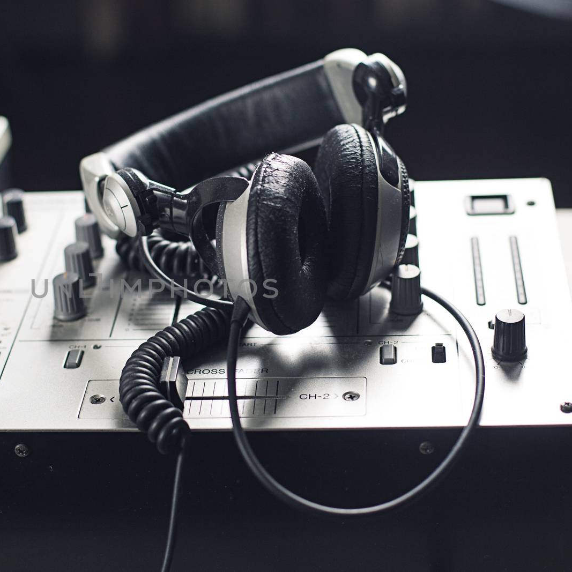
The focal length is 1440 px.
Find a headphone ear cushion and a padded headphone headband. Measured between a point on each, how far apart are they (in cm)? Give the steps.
Headphone ear cushion: at (286, 243), depth ≈ 66.7 cm
Padded headphone headband: at (234, 128), depth ≈ 84.9 cm
Offset in the image plane ≈ 7.4 cm
Depth offset = 84.9 - 66.7 = 18.2 cm
Distance = sqrt(offset in the image plane^2 + depth offset^2) = sqrt(7.4^2 + 18.2^2) = 19.6 cm
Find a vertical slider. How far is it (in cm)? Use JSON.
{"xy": [478, 273], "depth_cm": 76.9}
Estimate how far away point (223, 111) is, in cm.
84.8
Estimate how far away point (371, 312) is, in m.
0.750
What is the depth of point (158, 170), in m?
0.826
